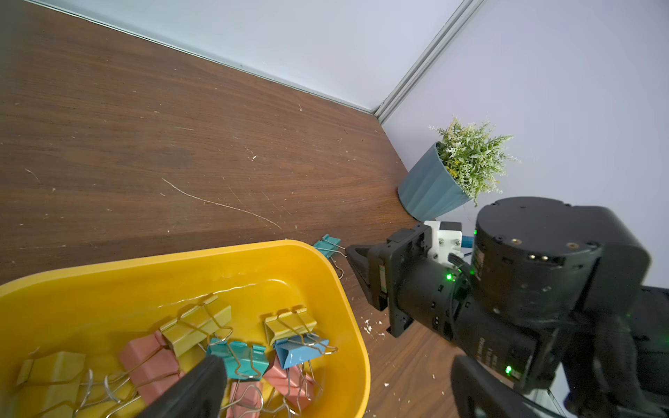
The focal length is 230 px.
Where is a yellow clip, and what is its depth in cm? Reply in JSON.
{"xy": [186, 330], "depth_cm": 19.9}
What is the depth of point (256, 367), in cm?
21.0
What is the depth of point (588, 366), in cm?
14.1
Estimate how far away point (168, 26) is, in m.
0.36
